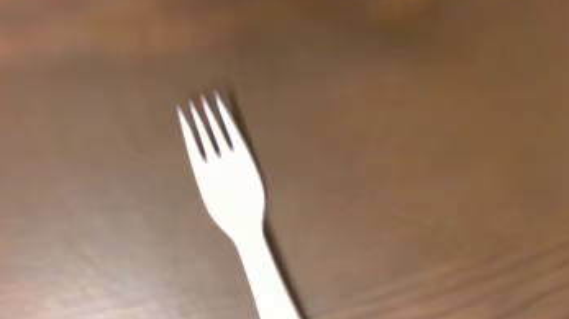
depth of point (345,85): 233mm.
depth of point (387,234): 240mm.
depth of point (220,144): 231mm.
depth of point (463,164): 240mm.
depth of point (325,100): 233mm.
